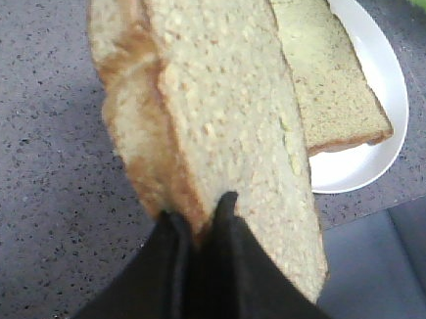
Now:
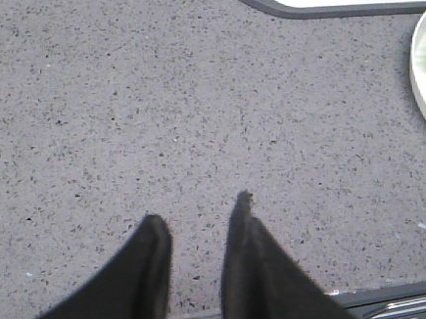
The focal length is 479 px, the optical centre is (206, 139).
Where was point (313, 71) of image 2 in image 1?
[78, 52]
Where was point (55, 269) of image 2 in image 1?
out of view
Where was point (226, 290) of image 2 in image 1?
on the gripper
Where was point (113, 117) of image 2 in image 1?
out of view
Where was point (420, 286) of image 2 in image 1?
hidden
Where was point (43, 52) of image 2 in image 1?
out of view
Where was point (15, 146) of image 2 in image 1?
out of view
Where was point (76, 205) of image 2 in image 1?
out of view
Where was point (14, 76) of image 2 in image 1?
out of view
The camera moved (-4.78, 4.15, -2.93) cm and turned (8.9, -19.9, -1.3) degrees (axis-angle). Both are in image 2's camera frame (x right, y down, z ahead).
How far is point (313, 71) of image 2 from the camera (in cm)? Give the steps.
Same point in image 1: (78, 52)
Lens distortion: small
With the camera's turn undone = (78, 52) rotated by (-8.9, 19.9, 1.3) degrees = (249, 129)
Parallax in x = 249 − 313 = -64 px
Pixels from centre = 249 − 206 = 43 px
Depth = (focal length × move right − pixels from centre × move ahead) ÷ parallax = (479 × (-4.78) − 43 × (-2.93)) ÷ (-64) = (-2289.62 − (-125.99)) ÷ (-64) = -2163.63 ÷ (-64) = 33.8 cm
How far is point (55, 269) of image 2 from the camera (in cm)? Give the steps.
Same point in image 1: out of view, so can't triangulate
Depth ≈ 25.9 cm
